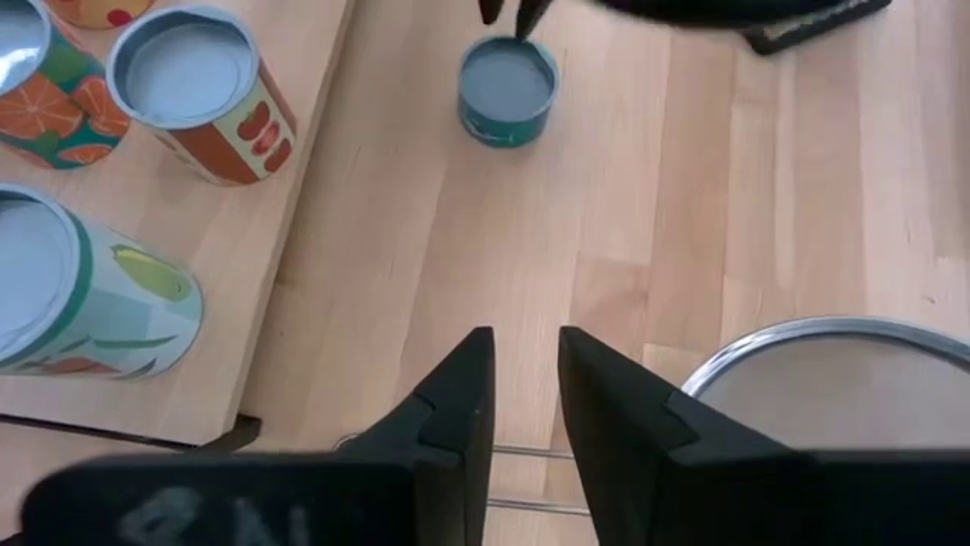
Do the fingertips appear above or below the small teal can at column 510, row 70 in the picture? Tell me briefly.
The fingertips appear below the small teal can at column 510, row 70 in the picture.

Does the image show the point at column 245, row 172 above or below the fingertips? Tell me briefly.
In the image, the point at column 245, row 172 is above the fingertips.

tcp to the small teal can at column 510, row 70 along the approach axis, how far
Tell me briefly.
9 inches forward.

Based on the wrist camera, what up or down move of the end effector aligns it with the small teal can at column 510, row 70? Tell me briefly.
That's 3 inches up, gripper frame.

